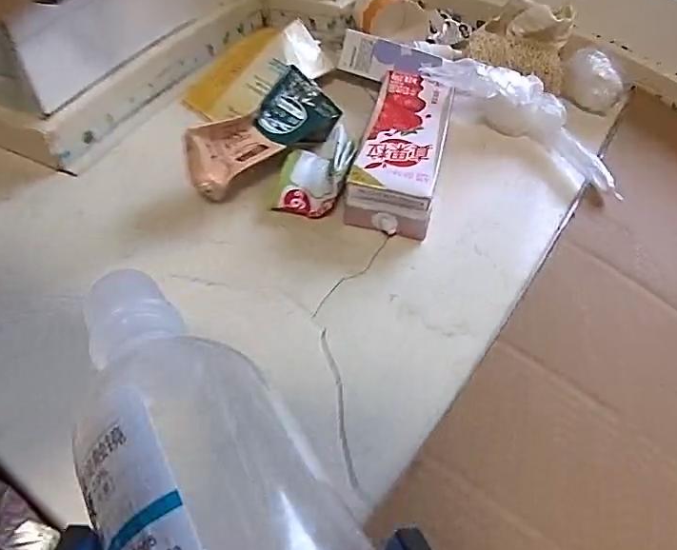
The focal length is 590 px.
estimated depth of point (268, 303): 32.2 cm
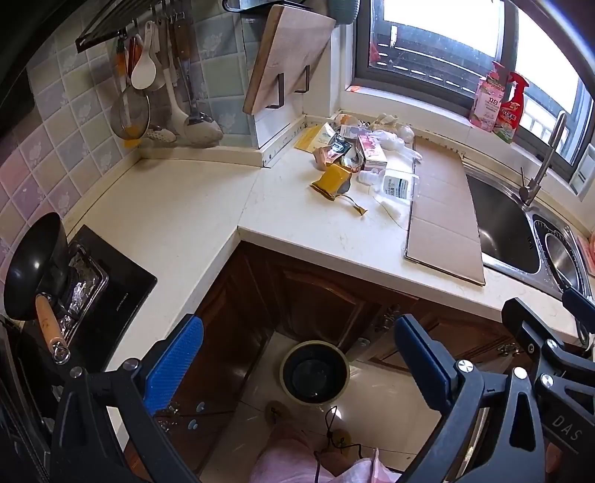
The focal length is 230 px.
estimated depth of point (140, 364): 6.4 cm
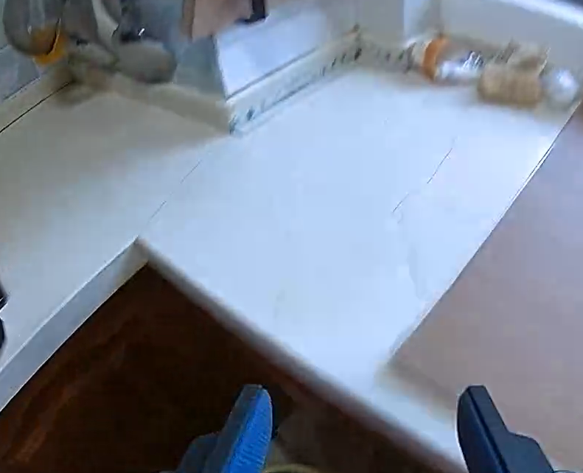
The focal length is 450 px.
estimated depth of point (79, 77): 78.5 cm
